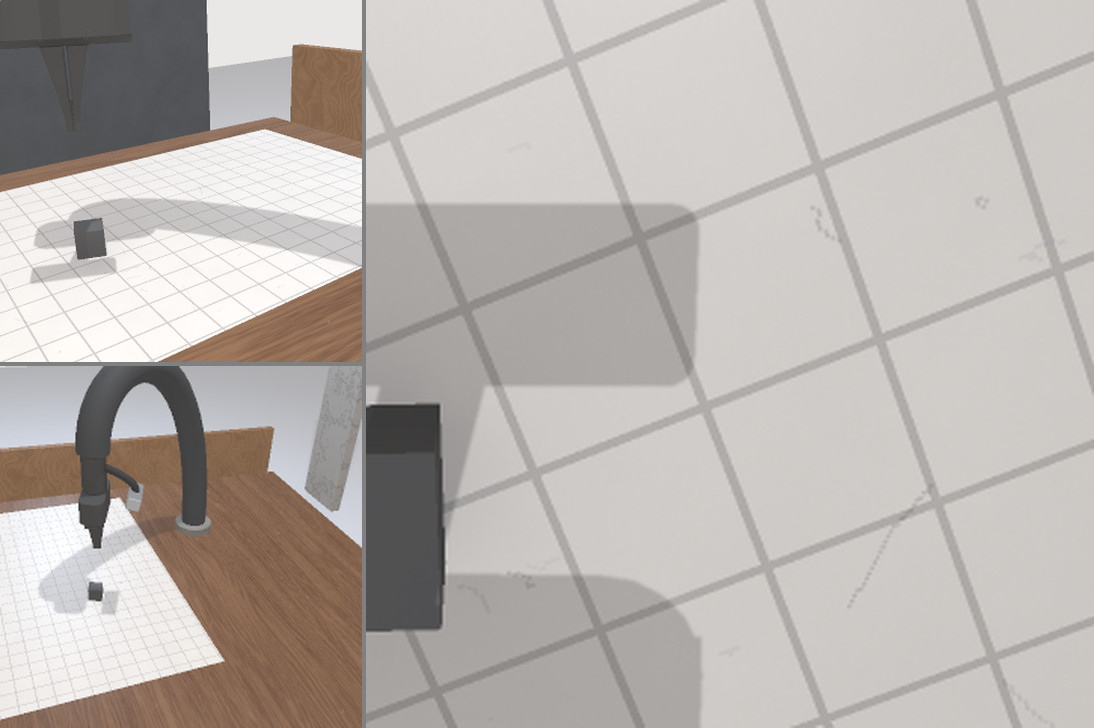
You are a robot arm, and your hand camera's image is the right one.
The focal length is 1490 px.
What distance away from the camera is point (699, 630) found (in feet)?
0.824

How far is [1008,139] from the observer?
24.0 cm

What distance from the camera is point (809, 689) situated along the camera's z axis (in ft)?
0.842

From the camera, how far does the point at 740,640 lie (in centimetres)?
25.3
